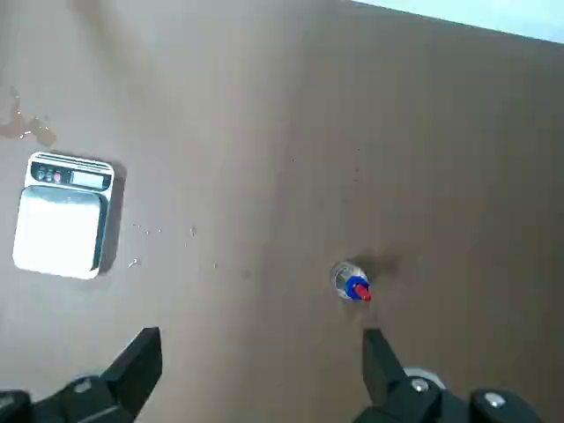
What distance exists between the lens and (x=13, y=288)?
0.605 metres

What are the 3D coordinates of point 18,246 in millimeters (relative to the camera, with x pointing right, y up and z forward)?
(-448, -56, 572)

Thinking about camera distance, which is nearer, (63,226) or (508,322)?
(63,226)

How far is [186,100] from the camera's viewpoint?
2.001ft

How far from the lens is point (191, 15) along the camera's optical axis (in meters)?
0.607

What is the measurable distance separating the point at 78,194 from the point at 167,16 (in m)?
0.352

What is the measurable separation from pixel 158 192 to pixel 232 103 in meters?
0.208

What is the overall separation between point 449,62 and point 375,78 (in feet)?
0.467

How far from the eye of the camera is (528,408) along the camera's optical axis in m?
0.086

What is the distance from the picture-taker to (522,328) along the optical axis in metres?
0.639

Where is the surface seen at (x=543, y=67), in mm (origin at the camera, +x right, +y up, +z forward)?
(484, 271, 630)

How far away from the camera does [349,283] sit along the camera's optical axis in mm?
519

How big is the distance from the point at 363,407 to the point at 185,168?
1.806 ft

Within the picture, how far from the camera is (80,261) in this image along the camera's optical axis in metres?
0.578

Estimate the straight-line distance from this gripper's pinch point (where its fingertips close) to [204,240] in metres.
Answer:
0.479

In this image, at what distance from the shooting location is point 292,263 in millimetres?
622

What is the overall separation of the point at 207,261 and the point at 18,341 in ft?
1.201

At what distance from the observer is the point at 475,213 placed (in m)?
0.631

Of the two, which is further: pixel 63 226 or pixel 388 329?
pixel 388 329

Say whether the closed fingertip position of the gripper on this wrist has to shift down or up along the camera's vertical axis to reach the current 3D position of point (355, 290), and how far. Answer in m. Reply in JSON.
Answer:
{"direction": "down", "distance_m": 0.062}

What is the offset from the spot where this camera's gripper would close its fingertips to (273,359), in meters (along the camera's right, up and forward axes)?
(-0.009, -0.216, 0.469)

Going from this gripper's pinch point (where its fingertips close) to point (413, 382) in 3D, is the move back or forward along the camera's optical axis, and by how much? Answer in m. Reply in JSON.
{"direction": "back", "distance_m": 0.060}

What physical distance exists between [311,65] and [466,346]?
597 mm

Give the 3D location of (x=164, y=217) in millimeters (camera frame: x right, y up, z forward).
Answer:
(-214, -8, 613)
